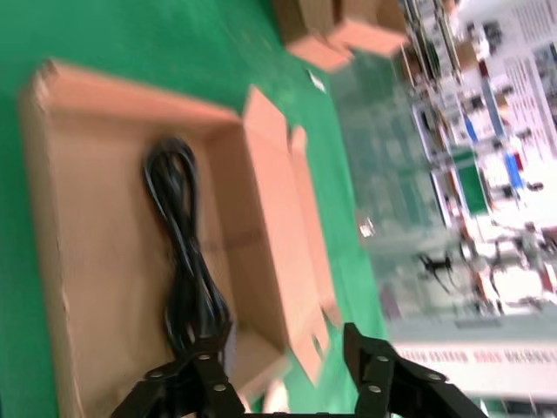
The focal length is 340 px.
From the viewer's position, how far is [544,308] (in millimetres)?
1330

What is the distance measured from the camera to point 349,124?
9.026 feet

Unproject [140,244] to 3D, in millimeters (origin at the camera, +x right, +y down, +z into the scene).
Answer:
(-110, 27, 268)

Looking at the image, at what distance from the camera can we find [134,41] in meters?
0.305

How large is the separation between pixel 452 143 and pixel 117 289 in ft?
17.107

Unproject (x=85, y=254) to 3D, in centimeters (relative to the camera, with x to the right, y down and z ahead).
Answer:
(-13.2, 3.0, 23.1)

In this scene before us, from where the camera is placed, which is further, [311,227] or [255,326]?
[311,227]

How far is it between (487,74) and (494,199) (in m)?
1.701

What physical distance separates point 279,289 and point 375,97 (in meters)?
3.487

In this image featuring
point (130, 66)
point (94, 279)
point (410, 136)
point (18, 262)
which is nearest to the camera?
point (18, 262)

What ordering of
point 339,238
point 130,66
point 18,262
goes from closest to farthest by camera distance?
point 18,262, point 130,66, point 339,238

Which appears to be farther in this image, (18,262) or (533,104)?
(533,104)

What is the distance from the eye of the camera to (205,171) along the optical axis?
346mm

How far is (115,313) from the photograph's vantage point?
9.42 inches

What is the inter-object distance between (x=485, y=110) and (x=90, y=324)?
5384 millimetres

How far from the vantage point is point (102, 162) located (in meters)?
0.255

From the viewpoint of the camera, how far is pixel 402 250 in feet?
10.215

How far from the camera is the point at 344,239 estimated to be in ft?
1.931

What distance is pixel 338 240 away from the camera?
22.37 inches

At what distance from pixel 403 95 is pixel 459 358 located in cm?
391.3

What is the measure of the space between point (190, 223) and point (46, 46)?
163 millimetres

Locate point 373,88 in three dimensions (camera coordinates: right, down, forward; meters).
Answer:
(0.953, -1.241, 3.456)

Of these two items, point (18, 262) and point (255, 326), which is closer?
point (18, 262)
